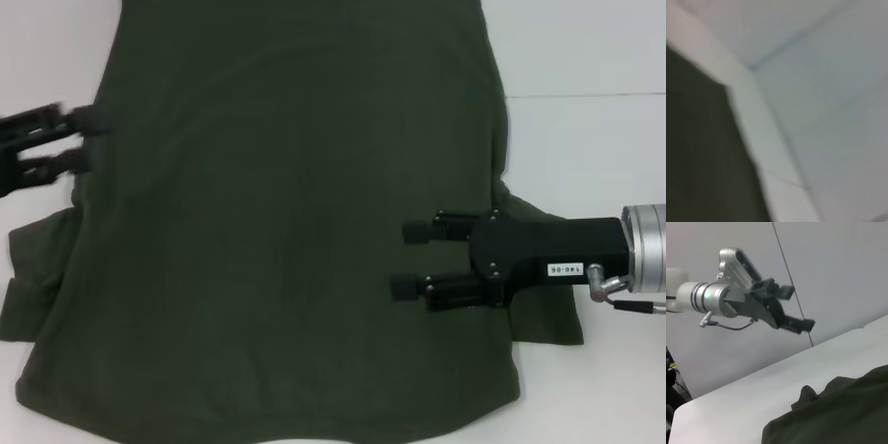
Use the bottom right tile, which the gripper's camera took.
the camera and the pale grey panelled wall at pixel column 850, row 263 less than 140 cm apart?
yes

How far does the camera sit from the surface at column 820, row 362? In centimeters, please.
74.2 cm from the camera.

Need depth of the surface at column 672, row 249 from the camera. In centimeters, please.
74.5 cm.

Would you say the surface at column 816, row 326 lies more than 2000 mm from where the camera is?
no

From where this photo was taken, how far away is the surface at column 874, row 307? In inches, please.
Roughly 36.0 in from the viewpoint.

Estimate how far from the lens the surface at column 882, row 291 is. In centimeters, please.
Around 90.5 cm.

